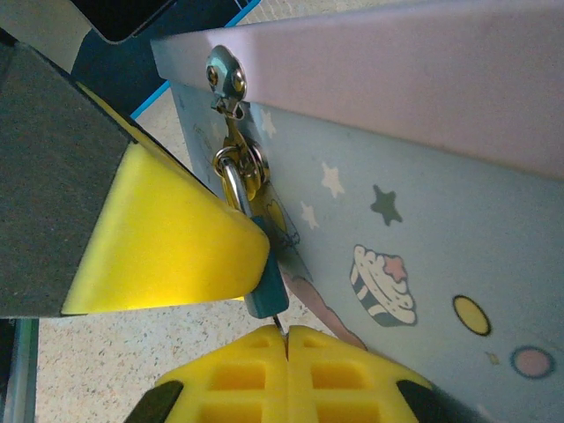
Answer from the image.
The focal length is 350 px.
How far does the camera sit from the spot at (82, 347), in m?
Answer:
0.28 meters.
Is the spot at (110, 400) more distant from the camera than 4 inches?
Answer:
Yes.
